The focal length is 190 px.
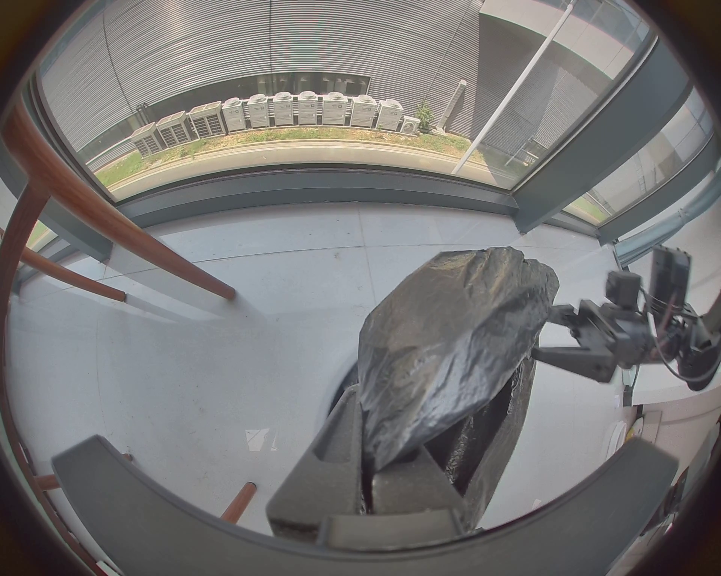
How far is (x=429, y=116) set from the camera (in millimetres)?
359

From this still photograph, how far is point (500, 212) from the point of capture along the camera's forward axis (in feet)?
2.052

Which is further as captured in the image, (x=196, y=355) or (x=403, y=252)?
(x=403, y=252)

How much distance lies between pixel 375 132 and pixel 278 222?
0.329 m

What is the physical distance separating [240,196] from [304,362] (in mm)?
421

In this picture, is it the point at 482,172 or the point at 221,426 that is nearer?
the point at 221,426

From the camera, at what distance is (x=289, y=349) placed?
14.49 inches

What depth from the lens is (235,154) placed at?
1.247 feet

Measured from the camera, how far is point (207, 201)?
38.6 centimetres

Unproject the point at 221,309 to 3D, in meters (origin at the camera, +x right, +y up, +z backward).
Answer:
(-0.295, -0.045, -0.362)

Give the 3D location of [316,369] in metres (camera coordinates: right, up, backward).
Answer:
(-0.088, -0.163, -0.366)

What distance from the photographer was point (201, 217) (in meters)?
0.409

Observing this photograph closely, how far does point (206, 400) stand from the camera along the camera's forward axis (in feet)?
0.983

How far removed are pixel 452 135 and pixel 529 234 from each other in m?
0.560

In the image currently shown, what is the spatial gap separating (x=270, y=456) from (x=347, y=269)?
43.8 centimetres

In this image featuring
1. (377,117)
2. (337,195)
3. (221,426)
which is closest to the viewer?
(221,426)

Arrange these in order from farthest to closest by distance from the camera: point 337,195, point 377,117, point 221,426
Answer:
point 337,195 → point 377,117 → point 221,426

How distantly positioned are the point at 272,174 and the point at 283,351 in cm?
42.8

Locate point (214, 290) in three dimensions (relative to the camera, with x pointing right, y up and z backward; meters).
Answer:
(-0.267, -0.005, -0.308)

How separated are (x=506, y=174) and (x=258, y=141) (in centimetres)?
80.0

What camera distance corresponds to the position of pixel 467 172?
547mm

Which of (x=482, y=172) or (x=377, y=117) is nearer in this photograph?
(x=377, y=117)

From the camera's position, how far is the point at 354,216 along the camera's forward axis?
491 mm
